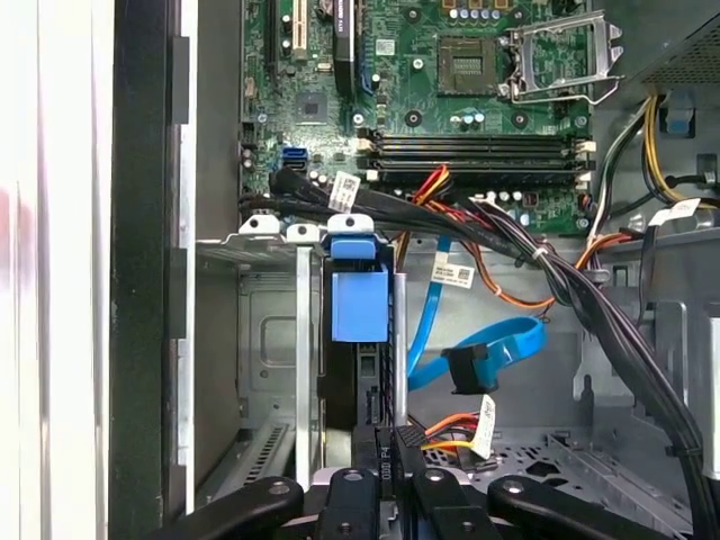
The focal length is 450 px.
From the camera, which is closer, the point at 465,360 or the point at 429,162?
the point at 465,360

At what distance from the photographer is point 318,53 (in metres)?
0.313

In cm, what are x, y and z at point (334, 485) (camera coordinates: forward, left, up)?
(10.9, 0.6, -5.2)

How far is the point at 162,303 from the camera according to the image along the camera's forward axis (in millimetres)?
151

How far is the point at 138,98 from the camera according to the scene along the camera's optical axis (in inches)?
6.00

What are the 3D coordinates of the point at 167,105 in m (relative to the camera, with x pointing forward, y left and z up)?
(0.154, 0.066, 0.059)

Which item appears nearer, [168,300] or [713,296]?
[168,300]

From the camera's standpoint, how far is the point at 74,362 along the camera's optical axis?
0.327 metres

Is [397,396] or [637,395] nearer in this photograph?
[397,396]

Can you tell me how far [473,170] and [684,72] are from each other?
0.463ft

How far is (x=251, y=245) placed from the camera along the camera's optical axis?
195 mm

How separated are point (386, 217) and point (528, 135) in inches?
5.49

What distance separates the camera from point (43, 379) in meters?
0.327

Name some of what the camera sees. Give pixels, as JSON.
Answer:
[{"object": "black wire connector", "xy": [379, 434]}]

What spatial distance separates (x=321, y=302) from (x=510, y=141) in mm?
204

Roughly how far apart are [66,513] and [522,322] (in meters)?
0.351

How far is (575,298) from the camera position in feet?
0.789

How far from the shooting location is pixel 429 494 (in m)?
0.104
